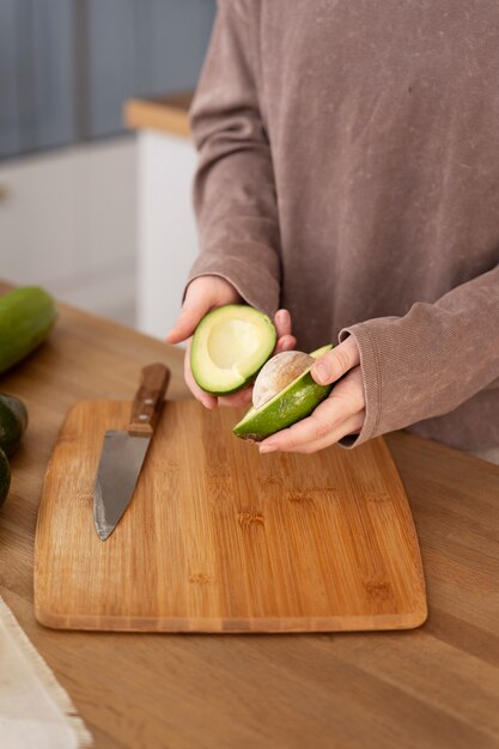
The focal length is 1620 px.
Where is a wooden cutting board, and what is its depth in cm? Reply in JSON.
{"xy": [225, 534], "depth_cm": 133.9}
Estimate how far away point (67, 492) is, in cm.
139.5
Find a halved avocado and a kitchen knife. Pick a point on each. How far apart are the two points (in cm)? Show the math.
Halved avocado: at (285, 406), depth ≈ 132.3 cm
Kitchen knife: at (127, 451), depth ≈ 145.1 cm
Gap in the image plane ≈ 14.5 cm
Depth gap = 145.1 - 132.3 = 12.8 cm
Straight-line distance = √(gap in the image plane² + depth gap²) = √(14.5² + 12.8²) = 19.3 cm
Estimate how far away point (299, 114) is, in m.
1.548
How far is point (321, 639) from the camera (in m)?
1.247
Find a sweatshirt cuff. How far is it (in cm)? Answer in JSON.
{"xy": [369, 384], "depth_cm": 133.6}
